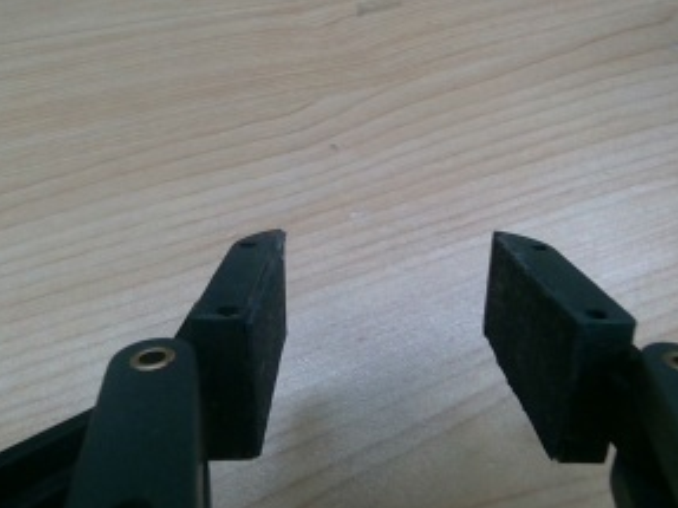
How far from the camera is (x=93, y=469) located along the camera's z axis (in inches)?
2.07

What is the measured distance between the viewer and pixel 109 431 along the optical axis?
0.190 feet

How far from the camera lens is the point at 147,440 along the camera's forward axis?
0.06 m

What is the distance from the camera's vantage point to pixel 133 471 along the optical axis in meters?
0.05
